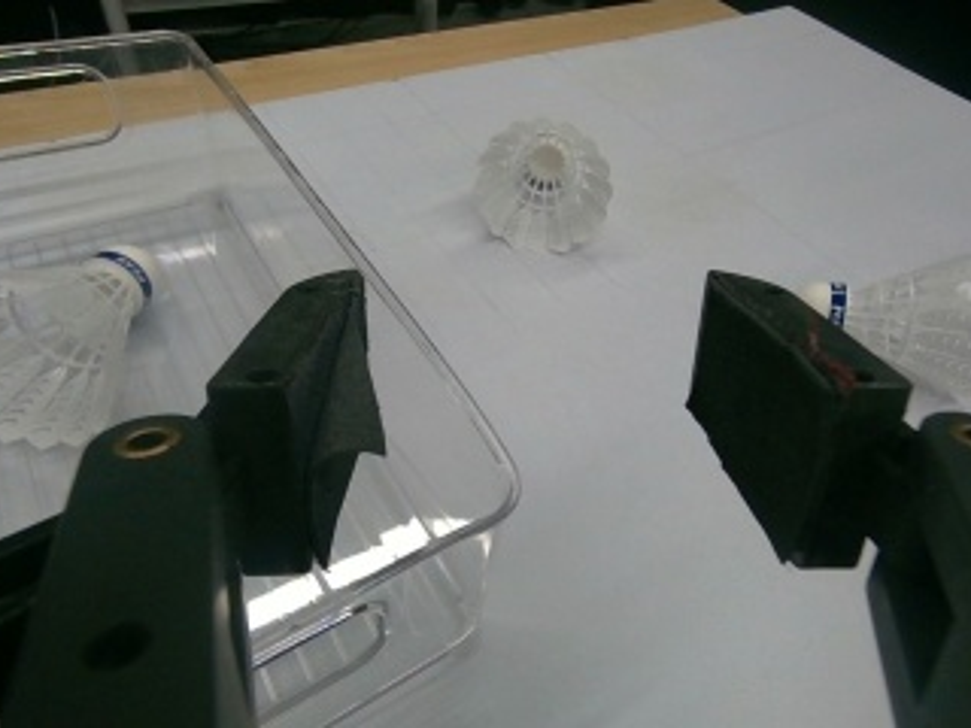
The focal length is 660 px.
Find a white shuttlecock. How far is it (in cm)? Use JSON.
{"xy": [16, 335], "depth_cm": 22.3}
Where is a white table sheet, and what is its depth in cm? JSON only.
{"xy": [811, 168], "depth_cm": 41.3}
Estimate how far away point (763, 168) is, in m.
0.41
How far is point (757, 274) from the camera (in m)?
0.33
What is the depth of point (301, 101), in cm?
39.3
